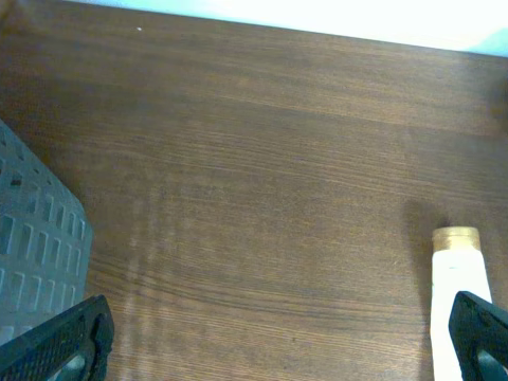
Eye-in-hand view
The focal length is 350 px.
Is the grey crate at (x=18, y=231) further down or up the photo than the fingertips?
Up.
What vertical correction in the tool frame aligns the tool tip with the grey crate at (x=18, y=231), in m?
0.072 meters down.
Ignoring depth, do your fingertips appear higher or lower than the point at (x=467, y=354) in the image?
Higher.
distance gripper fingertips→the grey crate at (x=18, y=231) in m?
0.266 meters.
